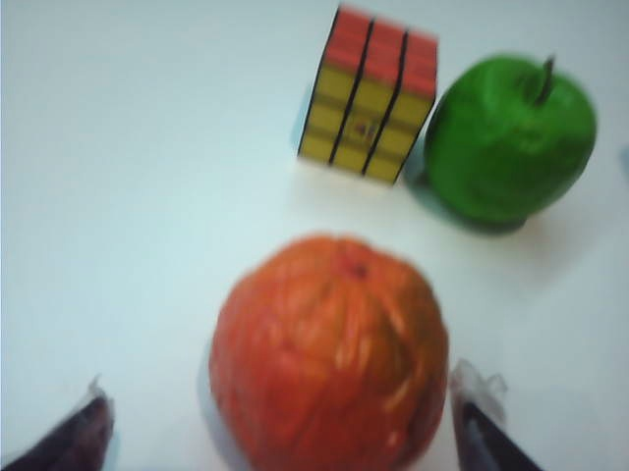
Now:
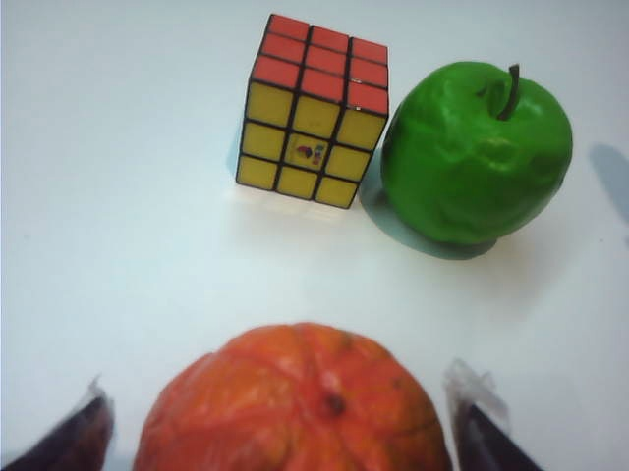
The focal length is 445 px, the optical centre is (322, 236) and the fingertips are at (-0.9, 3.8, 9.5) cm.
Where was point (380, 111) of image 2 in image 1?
[428, 95]
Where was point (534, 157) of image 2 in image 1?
[559, 140]
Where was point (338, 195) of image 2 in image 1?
[385, 171]
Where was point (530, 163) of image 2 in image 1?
[556, 146]
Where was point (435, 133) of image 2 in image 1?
[475, 117]
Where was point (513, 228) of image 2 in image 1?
[539, 207]
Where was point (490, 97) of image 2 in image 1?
[526, 87]
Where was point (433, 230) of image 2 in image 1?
[467, 206]
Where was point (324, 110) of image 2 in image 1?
[380, 93]
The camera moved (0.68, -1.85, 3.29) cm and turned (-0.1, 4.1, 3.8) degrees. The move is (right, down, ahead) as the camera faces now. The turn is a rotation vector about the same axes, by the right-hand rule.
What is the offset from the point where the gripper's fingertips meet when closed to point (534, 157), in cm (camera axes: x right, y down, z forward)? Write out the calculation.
Same point in image 1: (559, 140)
Lens distortion: small
With the camera's turn undone = (559, 140) rotated by (0.1, -4.1, -3.8) degrees = (513, 128)
Parallax in y = 128 − 157 = -29 px
Pixels from centre = 128 − 236 = -108 px
Depth = (focal length × move down − pixels from centre × move ahead) ÷ parallax = (445 × (-1.85) − (-108) × 3.29) ÷ (-29) = (-823.25 − (-355.32)) ÷ (-29) = -467.93 ÷ (-29) = 16.1 cm
Right of the camera = (x − centre x) × depth ÷ focal length = (534 − 322) × 16.1 ÷ 445 = 7.7 cm
Down from the camera = (y − centre y) × depth ÷ focal length = (157 − 236) × 16.1 ÷ 445 = -2.9 cm
From the fingertips = (right, down, depth) − fingertips = (7.7, -2.9, 16.1) − (-0.9, 3.8, 9.5) = (8.6, -6.7, 6.6) cm
Between the fingers? no
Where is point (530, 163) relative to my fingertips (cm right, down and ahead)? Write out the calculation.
Same point in image 1: (556, 146)
Lens distortion: small
With the camera's turn undone = (556, 146) rotated by (0.1, -4.1, -3.8) degrees = (511, 134)
Parallax in y = 134 − 163 = -29 px
Pixels from centre = 134 − 236 = -102 px
Depth = (focal length × move down − pixels from centre × move ahead) ÷ parallax = (445 × (-1.85) − (-102) × 3.29) ÷ (-29) = (-823.25 − (-335.58)) ÷ (-29) = -487.67 ÷ (-29) = 16.8 cm
Right of the camera = (x − centre x) × depth ÷ focal length = (530 − 322) × 16.8 ÷ 445 = 7.9 cm
Down from the camera = (y − centre y) × depth ÷ focal length = (163 − 236) × 16.8 ÷ 445 = -2.8 cm
From the fingertips = (right, down, depth) − fingertips = (7.9, -2.8, 16.8) − (-0.9, 3.8, 9.5) = (8.8, -6.6, 7.3) cm
Between the fingers? no
